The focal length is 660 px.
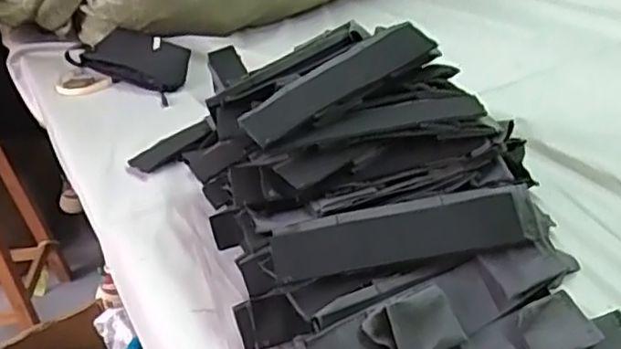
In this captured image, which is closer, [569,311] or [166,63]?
[569,311]

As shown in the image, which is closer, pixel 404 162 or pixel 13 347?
pixel 404 162

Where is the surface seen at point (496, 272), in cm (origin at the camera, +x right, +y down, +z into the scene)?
(13.9, 7.3, 49.3)

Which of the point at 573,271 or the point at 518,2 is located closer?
the point at 573,271

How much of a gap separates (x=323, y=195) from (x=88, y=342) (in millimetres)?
912

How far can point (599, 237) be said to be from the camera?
64.7 cm

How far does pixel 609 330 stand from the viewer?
1.617ft

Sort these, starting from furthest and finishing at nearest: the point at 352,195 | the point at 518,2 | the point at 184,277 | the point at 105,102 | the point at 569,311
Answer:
the point at 518,2
the point at 105,102
the point at 184,277
the point at 352,195
the point at 569,311

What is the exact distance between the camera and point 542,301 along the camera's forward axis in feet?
1.564

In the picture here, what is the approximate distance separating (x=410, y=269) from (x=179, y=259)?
0.246 metres

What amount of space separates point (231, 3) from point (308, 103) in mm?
600

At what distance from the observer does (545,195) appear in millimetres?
680

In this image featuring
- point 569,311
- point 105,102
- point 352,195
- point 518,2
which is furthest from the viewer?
point 518,2

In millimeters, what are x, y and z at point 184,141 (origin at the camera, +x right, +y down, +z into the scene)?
(-162, -43, 850)

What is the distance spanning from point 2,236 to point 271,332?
1342mm

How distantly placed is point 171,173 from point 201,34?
1.336ft

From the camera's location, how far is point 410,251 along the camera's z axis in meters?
0.493

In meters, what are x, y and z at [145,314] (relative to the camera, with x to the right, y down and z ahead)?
(-0.154, 0.131, 0.615)

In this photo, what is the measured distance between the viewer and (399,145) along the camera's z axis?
0.544 m

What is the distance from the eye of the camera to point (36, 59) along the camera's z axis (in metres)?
1.151

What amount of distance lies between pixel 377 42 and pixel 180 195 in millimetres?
301

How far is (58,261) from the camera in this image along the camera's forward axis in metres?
1.733

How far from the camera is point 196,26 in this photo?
3.628 ft
